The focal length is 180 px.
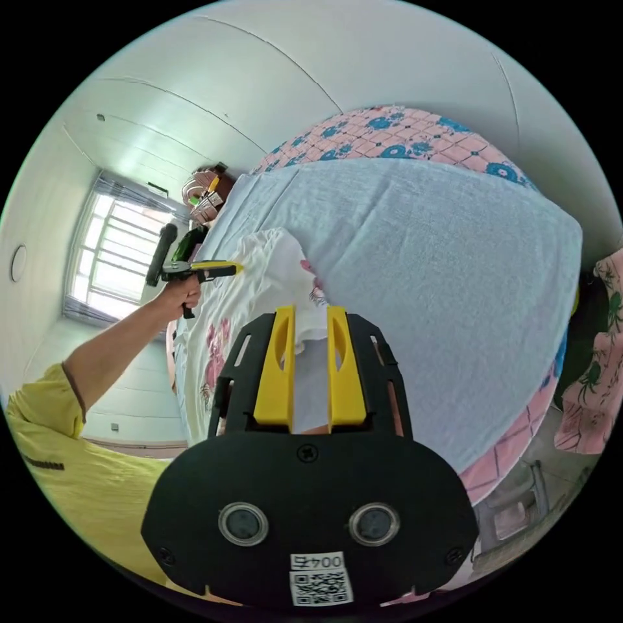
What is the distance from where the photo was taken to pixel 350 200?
0.803 ft

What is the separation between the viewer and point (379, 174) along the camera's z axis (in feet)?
0.718

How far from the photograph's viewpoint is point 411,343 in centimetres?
15.7

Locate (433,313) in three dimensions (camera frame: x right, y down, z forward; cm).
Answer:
(11.4, -0.2, 14.9)

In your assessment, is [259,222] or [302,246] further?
[259,222]

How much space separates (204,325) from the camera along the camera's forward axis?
1.677 feet

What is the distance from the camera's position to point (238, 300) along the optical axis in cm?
39.2

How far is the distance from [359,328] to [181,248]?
1928mm

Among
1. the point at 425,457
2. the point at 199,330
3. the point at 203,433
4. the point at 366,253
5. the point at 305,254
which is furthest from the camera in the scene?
the point at 199,330

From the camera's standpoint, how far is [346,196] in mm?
253

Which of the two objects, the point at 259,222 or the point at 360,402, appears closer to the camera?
the point at 360,402

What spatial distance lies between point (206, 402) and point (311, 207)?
523mm

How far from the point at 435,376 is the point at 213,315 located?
0.525 m

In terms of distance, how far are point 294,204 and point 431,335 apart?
35.3cm

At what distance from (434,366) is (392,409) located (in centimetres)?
11.0

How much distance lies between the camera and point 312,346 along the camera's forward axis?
229 mm

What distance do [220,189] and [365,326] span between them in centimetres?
154.4

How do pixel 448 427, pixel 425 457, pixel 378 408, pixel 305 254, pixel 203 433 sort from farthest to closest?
1. pixel 203 433
2. pixel 305 254
3. pixel 448 427
4. pixel 378 408
5. pixel 425 457

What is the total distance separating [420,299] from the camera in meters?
0.159

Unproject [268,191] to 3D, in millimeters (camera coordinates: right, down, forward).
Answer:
(-130, -364, 451)

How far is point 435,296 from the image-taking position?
0.492 feet

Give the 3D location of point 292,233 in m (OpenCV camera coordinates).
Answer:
(-0.037, -0.152, 0.315)
